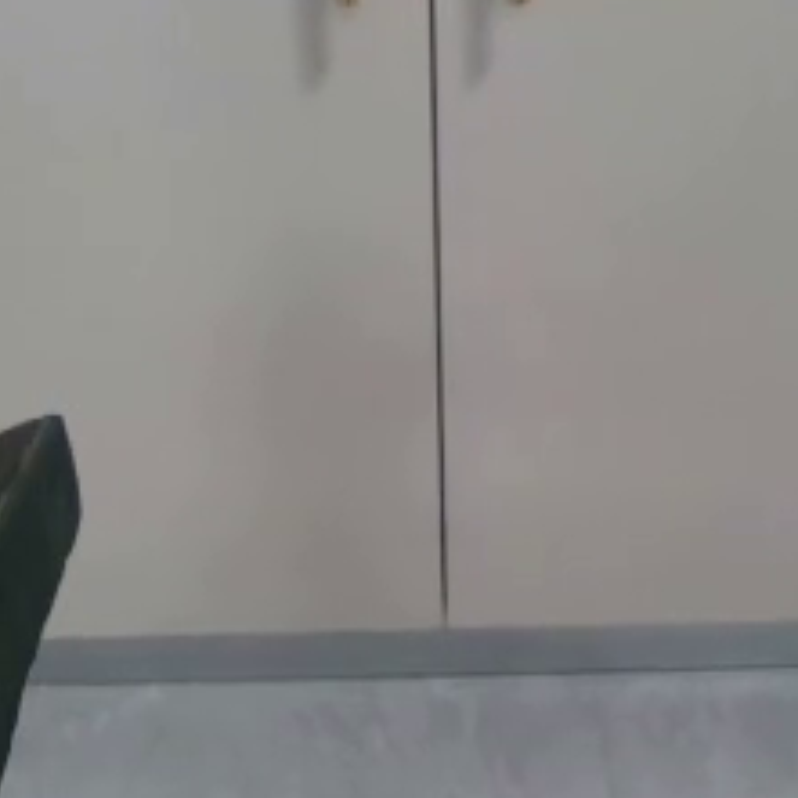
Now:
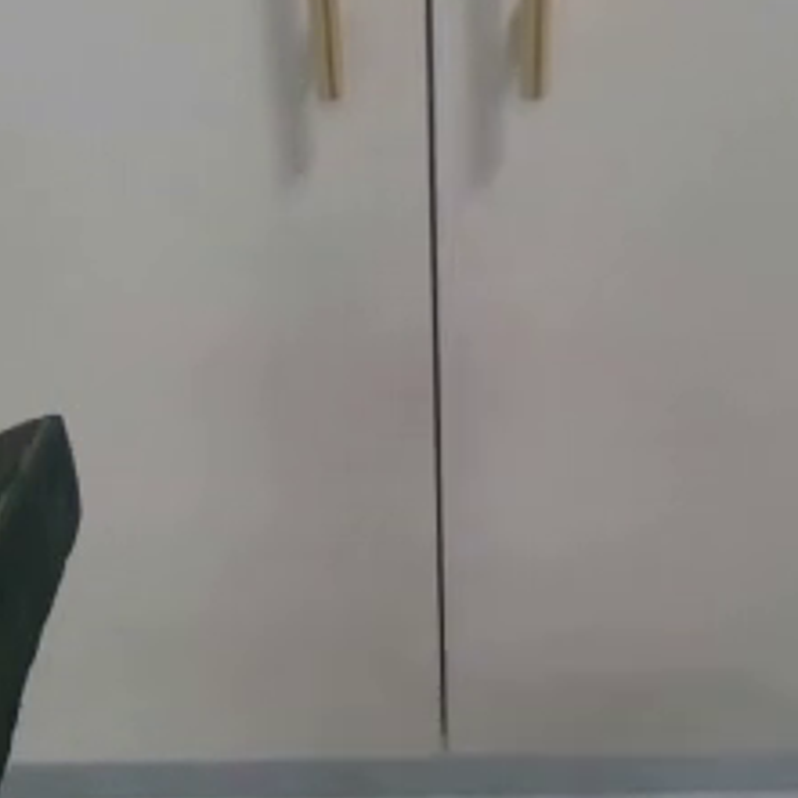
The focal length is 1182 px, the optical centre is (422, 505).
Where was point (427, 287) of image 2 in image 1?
[429, 176]
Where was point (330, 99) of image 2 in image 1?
[346, 4]
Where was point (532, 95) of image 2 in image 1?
[518, 1]
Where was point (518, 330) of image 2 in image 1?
[507, 216]
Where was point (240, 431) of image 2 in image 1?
[265, 311]
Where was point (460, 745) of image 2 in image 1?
[458, 619]
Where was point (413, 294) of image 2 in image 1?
[416, 183]
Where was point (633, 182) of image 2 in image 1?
[605, 80]
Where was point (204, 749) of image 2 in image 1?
[227, 621]
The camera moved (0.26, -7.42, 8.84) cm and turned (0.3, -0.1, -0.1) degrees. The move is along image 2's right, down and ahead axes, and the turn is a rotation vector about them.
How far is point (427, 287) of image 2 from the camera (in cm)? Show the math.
Same point in image 1: (429, 176)
Lens distortion: small
Corrected for the turn = (429, 176) rotated by (-0.3, 0.1, 0.1) degrees = (432, 183)
Shift in y = 183 - 287 = -104 px
Pixels from centre = 183 - 505 = -322 px
Depth = (focal length * move down - pixels from centre * move ahead) / shift = (1182 * (-7.42) - (-322) * 8.84) / (-104) = (-8770.44 - (-2846.48)) / (-104) = -5923.96 / (-104) = 57.0 cm
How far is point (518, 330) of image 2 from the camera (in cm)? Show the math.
Same point in image 1: (507, 216)
Lens distortion: small
Corrected for the turn = (507, 216) rotated by (-0.3, 0.1, 0.1) degrees = (509, 223)
Shift in y = 223 - 330 = -107 px
Pixels from centre = 223 - 505 = -282 px
Depth = (focal length * move down - pixels from centre * move ahead) / shift = (1182 * (-7.42) - (-282) * 8.84) / (-107) = (-8770.44 - (-2492.88)) / (-107) = -6277.56 / (-107) = 58.7 cm
